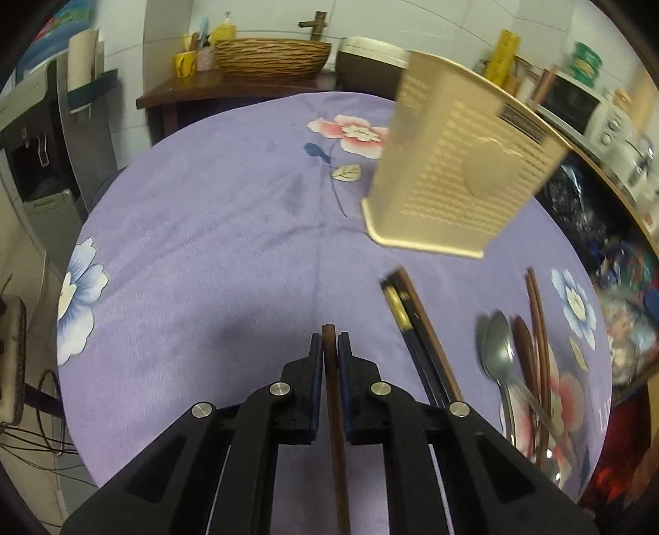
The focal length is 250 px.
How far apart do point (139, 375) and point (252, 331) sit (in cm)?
7.8

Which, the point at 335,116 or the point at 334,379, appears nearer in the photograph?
the point at 334,379

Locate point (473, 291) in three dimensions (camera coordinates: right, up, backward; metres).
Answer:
(0.128, -0.013, -0.202)

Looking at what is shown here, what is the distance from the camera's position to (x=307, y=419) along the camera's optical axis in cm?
6.8

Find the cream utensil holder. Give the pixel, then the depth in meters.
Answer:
[461, 173], 0.149 meters

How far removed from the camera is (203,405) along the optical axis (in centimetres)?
6.6

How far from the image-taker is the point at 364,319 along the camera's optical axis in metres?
0.16

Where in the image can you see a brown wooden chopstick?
[336,416]

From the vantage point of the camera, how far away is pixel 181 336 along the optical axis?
0.425 feet

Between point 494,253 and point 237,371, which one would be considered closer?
point 237,371

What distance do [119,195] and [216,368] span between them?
0.21m

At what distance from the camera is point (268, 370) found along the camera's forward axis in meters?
0.13

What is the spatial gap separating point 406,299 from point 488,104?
0.14m

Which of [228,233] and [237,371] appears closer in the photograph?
[237,371]

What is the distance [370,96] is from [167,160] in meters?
0.43

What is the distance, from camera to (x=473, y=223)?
0.19m

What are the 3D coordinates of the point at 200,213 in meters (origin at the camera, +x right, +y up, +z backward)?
(-0.109, 0.053, -0.188)

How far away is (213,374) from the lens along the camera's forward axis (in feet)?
0.40

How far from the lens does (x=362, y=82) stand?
54.3cm
